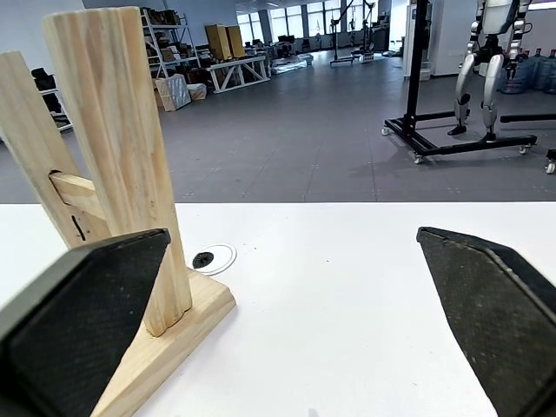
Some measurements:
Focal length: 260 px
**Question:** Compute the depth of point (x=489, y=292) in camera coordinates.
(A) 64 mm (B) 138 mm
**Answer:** A

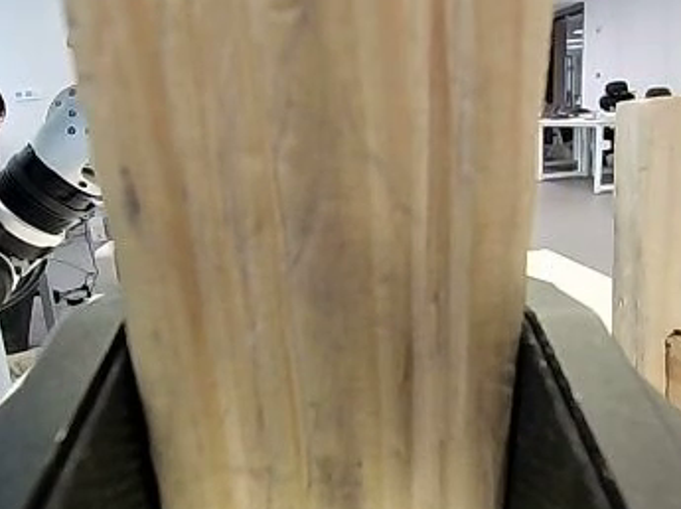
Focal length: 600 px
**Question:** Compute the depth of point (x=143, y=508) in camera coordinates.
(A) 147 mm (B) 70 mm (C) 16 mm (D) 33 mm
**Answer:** B

